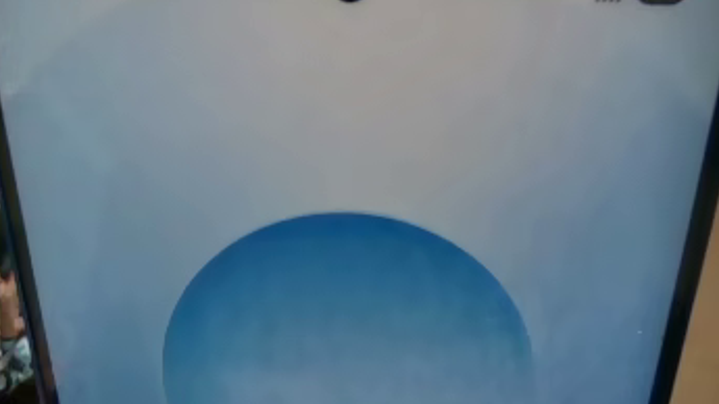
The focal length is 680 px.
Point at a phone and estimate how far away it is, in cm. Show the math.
Position in the image: (359, 134)
Endpoints: (20, 275), (696, 282)
Span in pixels = √((696 − 20)² + (282 − 275)²) = 676 px
Actual span ≈ 7.9 cm
Distance = focal length × actual span ÷ span in pixels = 680 × 7.9 ÷ 676 = 7.9 cm
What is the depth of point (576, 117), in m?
0.073
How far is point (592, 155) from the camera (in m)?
0.075
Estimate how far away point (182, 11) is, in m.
0.070
